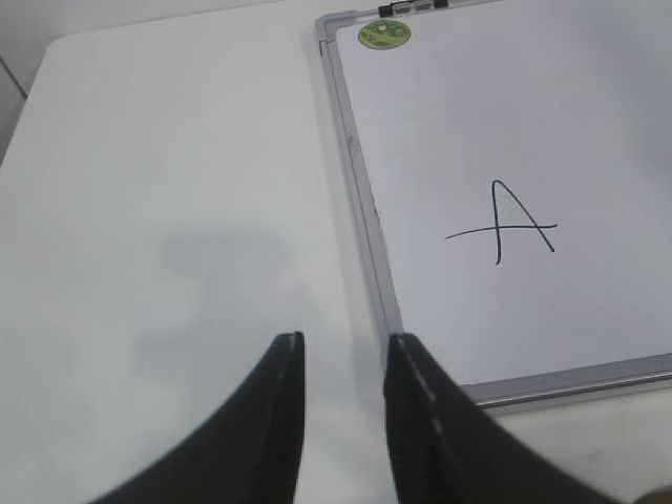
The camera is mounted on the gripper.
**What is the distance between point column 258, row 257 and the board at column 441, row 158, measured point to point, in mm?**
172

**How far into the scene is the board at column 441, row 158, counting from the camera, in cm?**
43.1

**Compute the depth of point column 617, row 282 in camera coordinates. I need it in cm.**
34.6

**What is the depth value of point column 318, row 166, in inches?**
17.5

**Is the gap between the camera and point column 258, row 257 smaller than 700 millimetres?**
Yep.

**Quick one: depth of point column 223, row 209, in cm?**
42.3

